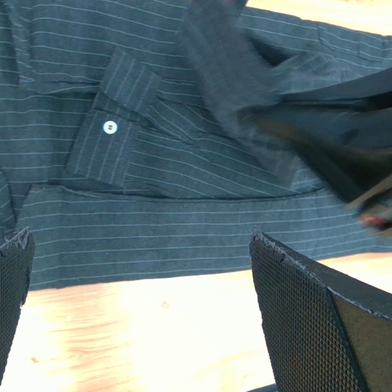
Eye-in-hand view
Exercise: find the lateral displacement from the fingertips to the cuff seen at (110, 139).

Close to 3.0 cm to the left.

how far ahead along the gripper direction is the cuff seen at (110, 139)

17.0 cm more.

